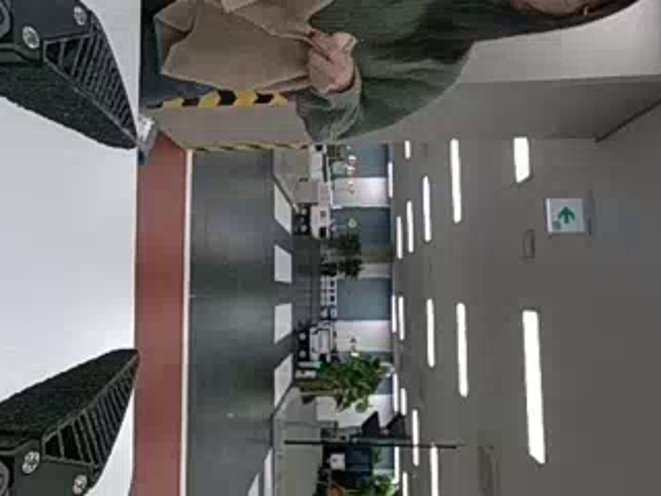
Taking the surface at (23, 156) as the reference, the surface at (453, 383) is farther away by 22.6 ft.
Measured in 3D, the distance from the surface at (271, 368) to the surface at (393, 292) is 11.8 ft.
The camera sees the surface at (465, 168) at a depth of 20.2 ft.
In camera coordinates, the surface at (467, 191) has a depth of 20.0 ft.
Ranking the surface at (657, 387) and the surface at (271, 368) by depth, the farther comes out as the surface at (271, 368).
